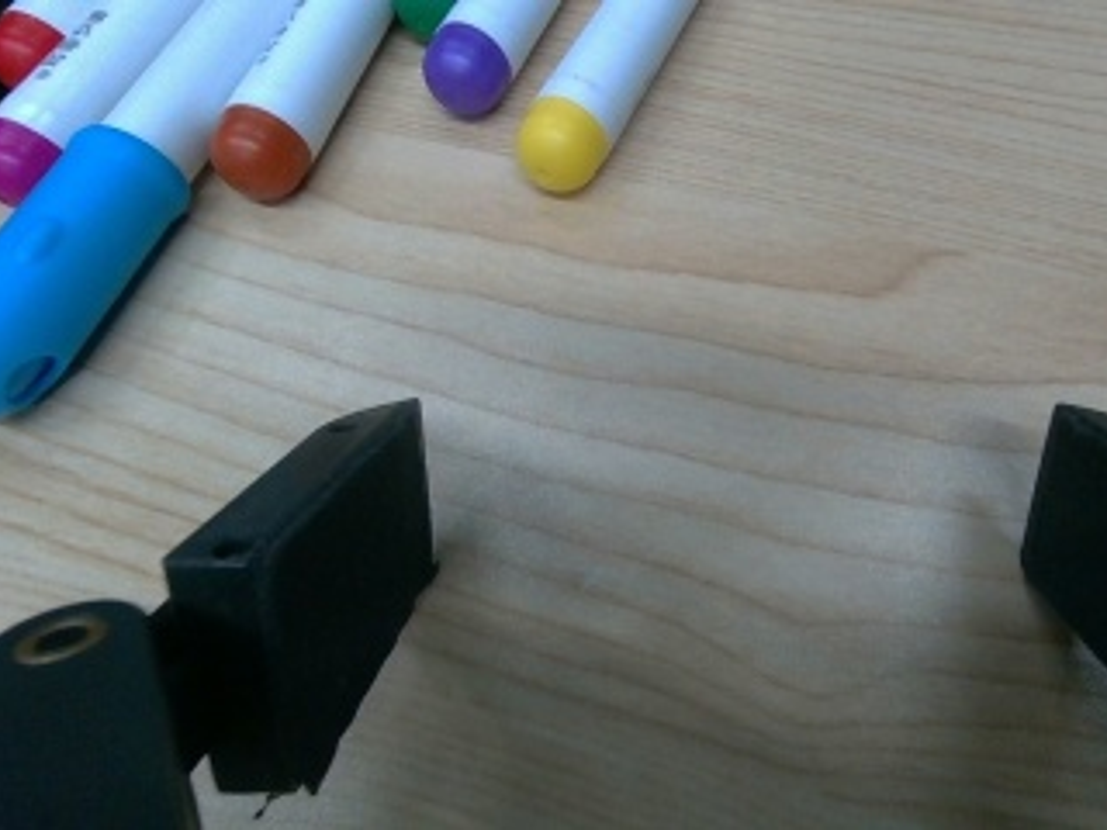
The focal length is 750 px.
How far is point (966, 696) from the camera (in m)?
0.10
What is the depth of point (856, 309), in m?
0.12
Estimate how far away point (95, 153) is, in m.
0.12
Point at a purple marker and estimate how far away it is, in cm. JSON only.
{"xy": [489, 36], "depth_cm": 13.2}
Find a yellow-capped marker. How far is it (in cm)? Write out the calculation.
Location: (586, 105)
Edges: (565, 63), (634, 104)
Span in pixels = sqrt((634 - 565)**2 + (104 - 63)**2) = 80 px
Real span ~ 1.3 cm
Distance = focal length * real span / span in pixels = 750 * 1.3 / 80 = 12.2 cm
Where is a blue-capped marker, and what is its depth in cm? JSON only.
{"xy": [15, 319], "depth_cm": 10.5}
